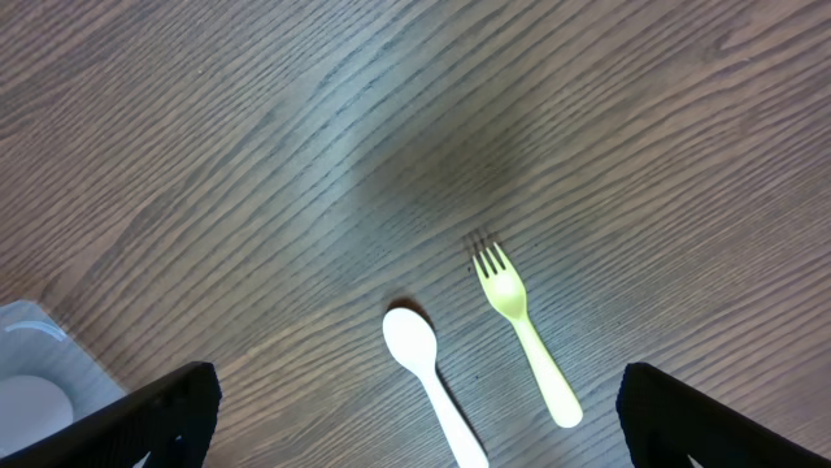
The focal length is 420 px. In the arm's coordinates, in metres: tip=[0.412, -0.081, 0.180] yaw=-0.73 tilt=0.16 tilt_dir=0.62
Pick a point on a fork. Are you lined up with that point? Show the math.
Fork: at (500, 280)
Where the gripper would land: (403, 208)
Error right in the image ≈ 0.065 m
Error up in the image ≈ -0.047 m
Image right, in the arm's axes = (cos(yaw), sin(yaw)) = (cos(-0.73), sin(-0.73)) = (0.745, -0.667)
Image up, in the arm's axes = (-sin(yaw), cos(yaw)) = (0.667, 0.745)
Move = error right * image right + error up * image up = 0.065 * (0.745, -0.667) + (-0.047) * (0.667, 0.745) = (0.017, -0.078) m
Target = tip + move = (0.412, -0.081) + (0.017, -0.078) = (0.429, -0.159) m
Distance to move = sqrt(0.017^2 + (-0.078)^2) = 0.080 m
Lined up (within 0.02 m)? 0.080 >= 0.02, so no
